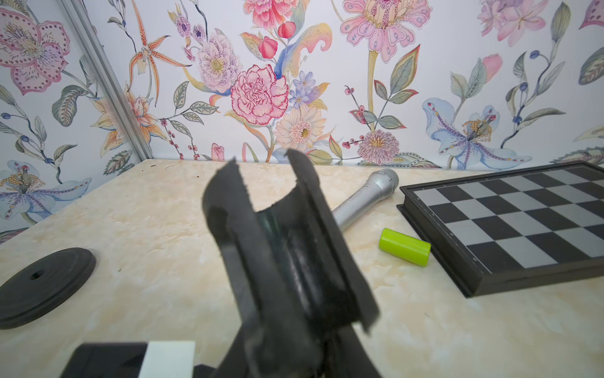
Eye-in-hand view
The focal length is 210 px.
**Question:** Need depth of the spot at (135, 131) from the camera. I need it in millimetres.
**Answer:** 662 mm

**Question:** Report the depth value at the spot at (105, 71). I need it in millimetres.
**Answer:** 578 mm

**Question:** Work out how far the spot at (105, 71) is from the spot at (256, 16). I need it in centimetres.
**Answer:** 46.5 cm

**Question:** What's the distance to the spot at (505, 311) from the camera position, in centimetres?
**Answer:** 22.7 cm

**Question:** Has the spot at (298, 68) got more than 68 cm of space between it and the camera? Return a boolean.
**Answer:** false

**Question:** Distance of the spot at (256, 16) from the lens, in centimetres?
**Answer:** 43.8 cm

